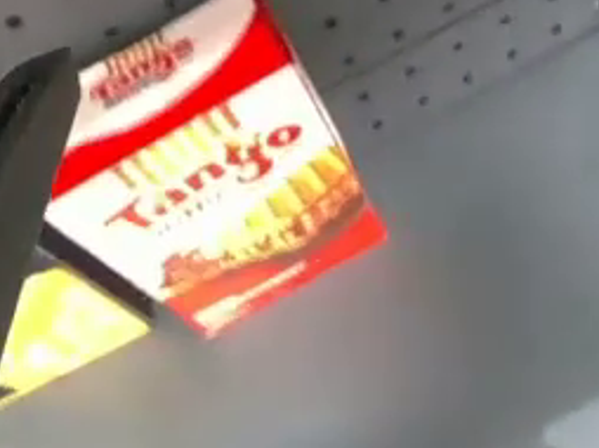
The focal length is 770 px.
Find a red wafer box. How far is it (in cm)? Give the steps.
Position in the image: (208, 189)
Edge pixels: (78, 242), (321, 106)
Size in the image = √((321 − 78)² + (242 − 106)²) = 278 px
Physical size ≈ 10.0 cm
Distance = focal length × physical size / size in the image = 770 × 10.0 / 278 = 27.7 cm
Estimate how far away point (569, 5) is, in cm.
36.2
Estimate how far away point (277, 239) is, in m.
0.324
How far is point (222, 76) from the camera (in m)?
0.255
